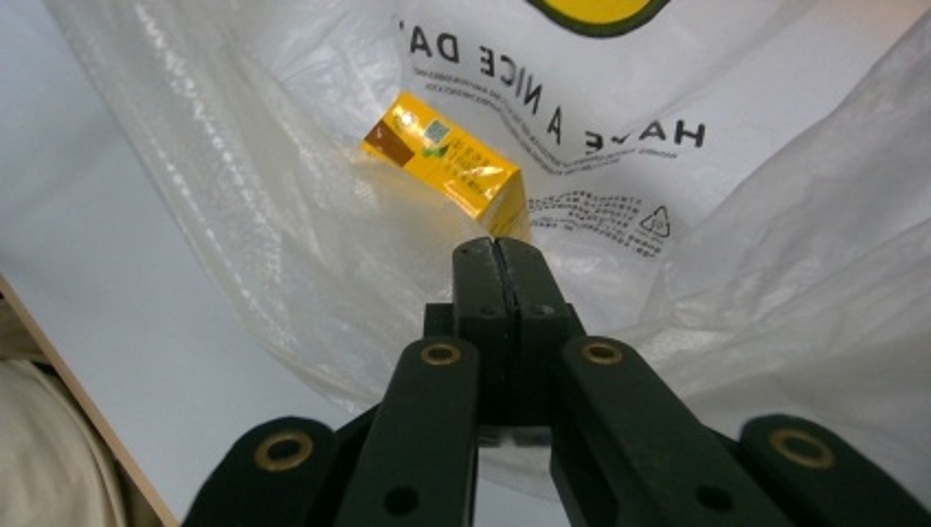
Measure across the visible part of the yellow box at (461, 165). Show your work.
Real size: about 2.6 cm
Endpoints: (443, 193), (478, 140)
Size in pixels = sqrt((478 - 443)^2 + (193 - 140)^2) = 64 px
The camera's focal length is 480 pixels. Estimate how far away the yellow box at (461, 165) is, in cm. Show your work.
Depth = focal length * real size / size in pixels = 480 * 2.6 / 64 = 19.5 cm
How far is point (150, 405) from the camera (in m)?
0.307
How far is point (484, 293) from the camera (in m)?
0.087
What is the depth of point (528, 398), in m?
0.079
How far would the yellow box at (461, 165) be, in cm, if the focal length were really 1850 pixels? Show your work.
Depth = focal length * real size / size in pixels = 1850 * 2.6 / 64 = 75.2 cm
